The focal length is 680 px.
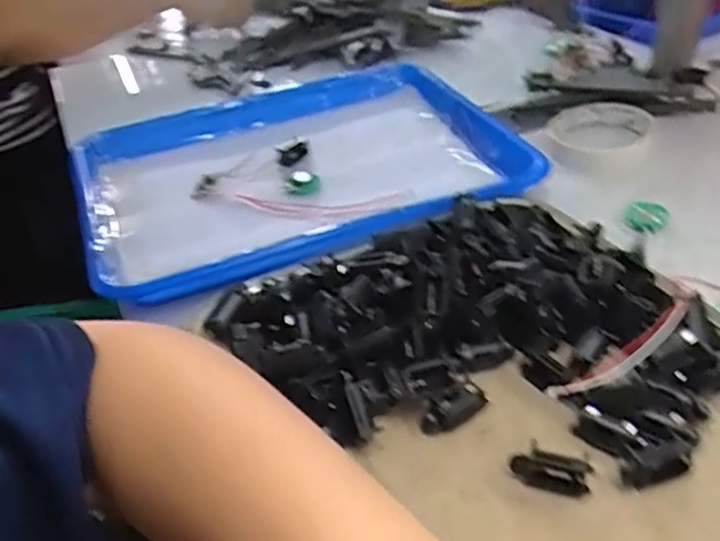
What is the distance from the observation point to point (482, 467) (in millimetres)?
322

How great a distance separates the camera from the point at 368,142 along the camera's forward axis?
0.568 meters

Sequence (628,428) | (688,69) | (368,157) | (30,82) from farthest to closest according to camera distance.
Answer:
(30,82)
(688,69)
(368,157)
(628,428)

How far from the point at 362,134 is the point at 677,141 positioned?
25.2cm

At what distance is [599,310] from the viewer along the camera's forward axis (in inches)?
14.48

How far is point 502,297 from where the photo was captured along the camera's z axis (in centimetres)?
37.1

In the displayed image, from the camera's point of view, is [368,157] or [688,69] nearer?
[368,157]

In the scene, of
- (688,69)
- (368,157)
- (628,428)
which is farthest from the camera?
(688,69)

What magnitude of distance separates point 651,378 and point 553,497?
8.0cm

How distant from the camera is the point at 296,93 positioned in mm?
625

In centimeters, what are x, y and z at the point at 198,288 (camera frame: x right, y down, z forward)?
(-10.1, 1.1, 42.7)

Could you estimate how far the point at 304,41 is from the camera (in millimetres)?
732

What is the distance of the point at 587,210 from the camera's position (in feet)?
1.548

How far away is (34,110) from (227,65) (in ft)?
0.921

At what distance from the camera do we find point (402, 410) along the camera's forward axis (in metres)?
0.345

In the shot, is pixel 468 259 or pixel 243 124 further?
pixel 243 124

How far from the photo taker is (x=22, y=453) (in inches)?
8.50

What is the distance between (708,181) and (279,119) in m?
0.354

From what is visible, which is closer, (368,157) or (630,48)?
(368,157)

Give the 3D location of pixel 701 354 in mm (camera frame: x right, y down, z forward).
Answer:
(171, 42, 340)

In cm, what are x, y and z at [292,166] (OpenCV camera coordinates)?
(-5.4, -8.3, 54.2)

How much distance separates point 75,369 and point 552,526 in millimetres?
208

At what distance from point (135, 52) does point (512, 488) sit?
684 mm
